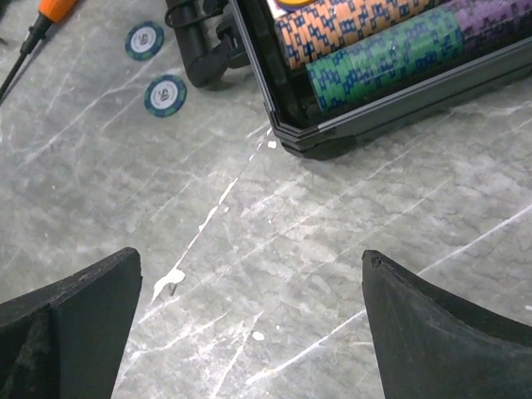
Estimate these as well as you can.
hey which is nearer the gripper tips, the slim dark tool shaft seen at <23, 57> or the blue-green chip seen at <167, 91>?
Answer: blue-green chip
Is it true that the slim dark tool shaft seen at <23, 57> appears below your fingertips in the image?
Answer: no
